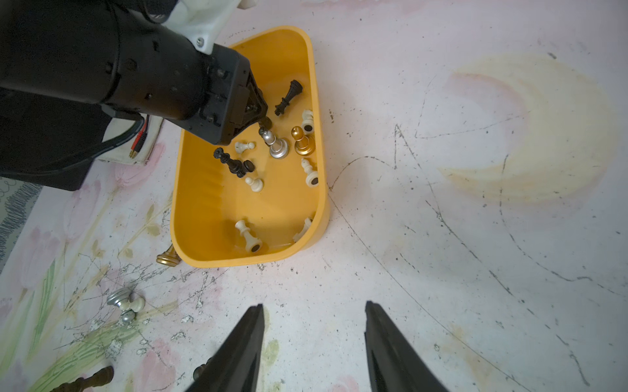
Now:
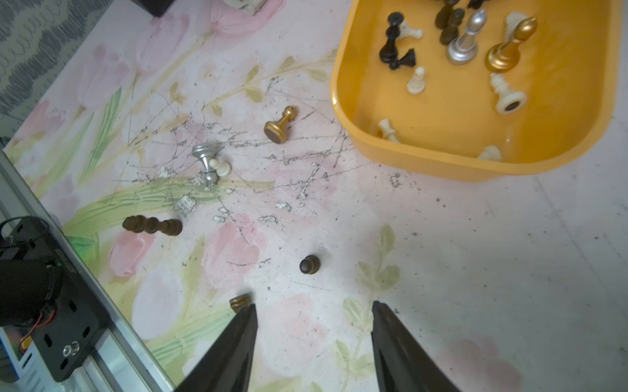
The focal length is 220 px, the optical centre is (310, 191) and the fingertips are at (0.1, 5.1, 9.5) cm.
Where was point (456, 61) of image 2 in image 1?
[277, 157]
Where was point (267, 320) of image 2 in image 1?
out of view
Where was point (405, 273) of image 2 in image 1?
[282, 343]
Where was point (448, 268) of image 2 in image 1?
[310, 326]
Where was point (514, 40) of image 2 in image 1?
[304, 133]
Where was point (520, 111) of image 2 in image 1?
[320, 183]
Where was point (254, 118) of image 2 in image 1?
[156, 250]
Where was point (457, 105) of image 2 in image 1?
[286, 189]
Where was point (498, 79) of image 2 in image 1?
[304, 163]
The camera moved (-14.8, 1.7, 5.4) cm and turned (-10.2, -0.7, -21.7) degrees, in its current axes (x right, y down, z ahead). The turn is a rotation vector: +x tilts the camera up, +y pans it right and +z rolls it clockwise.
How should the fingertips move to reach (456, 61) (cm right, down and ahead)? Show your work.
In image 1: (277, 157)
Lens distortion: small
Corrected for the turn = (277, 157) rotated by (10.2, 0.7, 21.7) degrees = (301, 106)
Shift in x = 301 - 456 = -155 px
Pixels from centre = 301 - 310 = -9 px
Depth = (focal length * move right - pixels from centre * move ahead) / shift = (220 * (-14.8) - (-9) * 5.4) / (-155) = (-3256 - (-48.6)) / (-155) = -3207.4 / (-155) = 20.7 cm
Right of the camera ~ 13.8 cm
Down from the camera ~ -11.4 cm
Offset = (right, down, depth) - fingertips = (13.8, -11.4, 20.7) - (0.1, 5.1, 9.5) = (13.7, -16.5, 11.2) cm
Would the fingertips close on that exact spot? no
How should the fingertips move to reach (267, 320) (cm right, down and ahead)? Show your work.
In image 1: out of view, so can't triangulate
Depth ~ 20.2 cm
Right of the camera ~ -4.0 cm
Down from the camera ~ 11.1 cm
Offset = (right, down, depth) - fingertips = (-4.0, 11.1, 20.2) - (0.1, 5.1, 9.5) = (-4.1, 6.0, 10.7) cm
Would the fingertips close on that exact spot? no
